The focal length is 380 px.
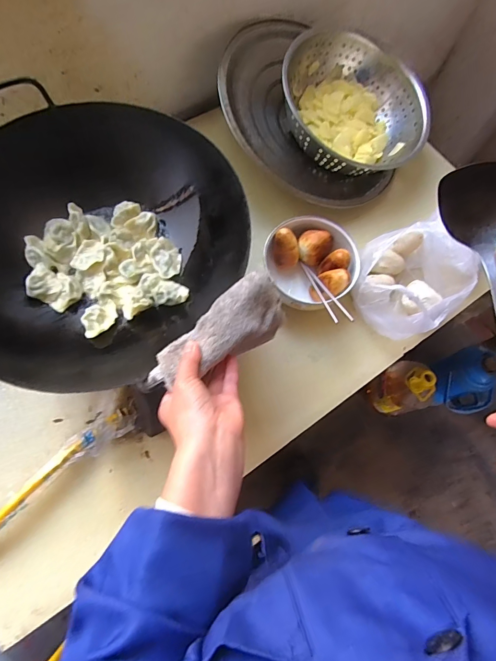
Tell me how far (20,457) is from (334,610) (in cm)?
58.5

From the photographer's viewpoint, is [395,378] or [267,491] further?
[267,491]

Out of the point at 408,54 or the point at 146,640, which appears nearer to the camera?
the point at 146,640

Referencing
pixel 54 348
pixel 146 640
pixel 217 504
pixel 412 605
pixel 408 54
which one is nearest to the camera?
pixel 412 605

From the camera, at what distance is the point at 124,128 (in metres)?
0.600

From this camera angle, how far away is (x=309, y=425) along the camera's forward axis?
26.86 inches

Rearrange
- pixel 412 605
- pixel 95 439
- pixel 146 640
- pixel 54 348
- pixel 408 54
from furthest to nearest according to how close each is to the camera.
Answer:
pixel 408 54 > pixel 95 439 > pixel 54 348 > pixel 146 640 > pixel 412 605

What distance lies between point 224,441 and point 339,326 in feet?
1.441

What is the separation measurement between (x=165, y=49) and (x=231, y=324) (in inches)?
25.40

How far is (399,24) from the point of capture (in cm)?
111.4

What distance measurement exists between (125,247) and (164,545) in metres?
0.472

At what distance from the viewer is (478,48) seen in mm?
1175

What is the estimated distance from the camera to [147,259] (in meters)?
0.621

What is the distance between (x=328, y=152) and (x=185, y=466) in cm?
61.8

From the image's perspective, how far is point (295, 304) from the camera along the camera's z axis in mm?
689

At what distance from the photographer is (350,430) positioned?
4.490ft

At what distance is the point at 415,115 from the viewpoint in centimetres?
80.1

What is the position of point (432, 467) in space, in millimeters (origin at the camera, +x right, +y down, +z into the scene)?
(671, 499, 1377)

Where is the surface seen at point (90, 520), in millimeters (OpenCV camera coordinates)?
(-254, 306, 612)

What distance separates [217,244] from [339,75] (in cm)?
54.8

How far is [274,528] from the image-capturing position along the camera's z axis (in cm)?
52.4

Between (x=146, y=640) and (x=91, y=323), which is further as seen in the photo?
(x=91, y=323)

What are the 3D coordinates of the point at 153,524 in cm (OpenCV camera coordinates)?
(-7.5, 15.4, 30.1)
